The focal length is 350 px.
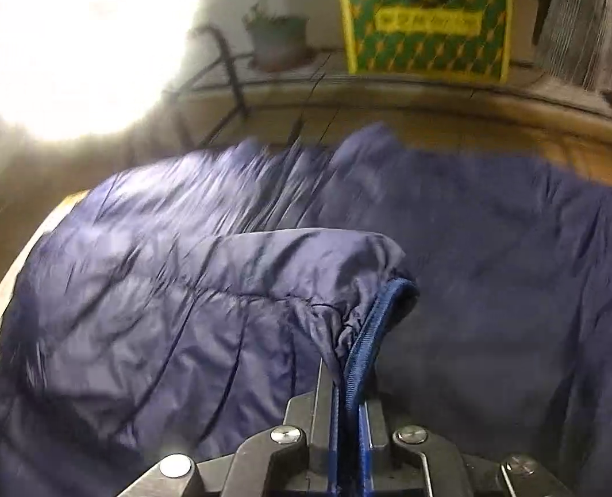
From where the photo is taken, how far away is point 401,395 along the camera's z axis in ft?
0.569

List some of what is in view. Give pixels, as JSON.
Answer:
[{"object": "jacket", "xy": [234, 310]}]

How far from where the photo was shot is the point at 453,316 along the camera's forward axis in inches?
7.83

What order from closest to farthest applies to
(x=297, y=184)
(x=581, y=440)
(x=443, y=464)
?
(x=443, y=464)
(x=581, y=440)
(x=297, y=184)

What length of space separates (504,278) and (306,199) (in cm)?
16.8

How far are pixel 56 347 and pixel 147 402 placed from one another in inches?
4.81

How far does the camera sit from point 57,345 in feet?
0.778

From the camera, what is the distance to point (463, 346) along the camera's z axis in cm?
18.5

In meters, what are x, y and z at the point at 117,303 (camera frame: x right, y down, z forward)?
(-0.155, 0.043, 0.255)

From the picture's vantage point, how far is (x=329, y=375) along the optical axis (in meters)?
0.099

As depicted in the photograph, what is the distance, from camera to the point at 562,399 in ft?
0.477

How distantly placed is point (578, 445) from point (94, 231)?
0.446 m

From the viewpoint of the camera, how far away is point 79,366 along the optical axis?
221 mm

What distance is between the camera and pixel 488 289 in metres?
0.204

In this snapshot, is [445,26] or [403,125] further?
[403,125]

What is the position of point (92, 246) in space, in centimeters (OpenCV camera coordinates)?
(-22.3, -0.5, 31.8)

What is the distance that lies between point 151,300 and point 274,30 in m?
0.748

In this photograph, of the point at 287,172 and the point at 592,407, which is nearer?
the point at 592,407
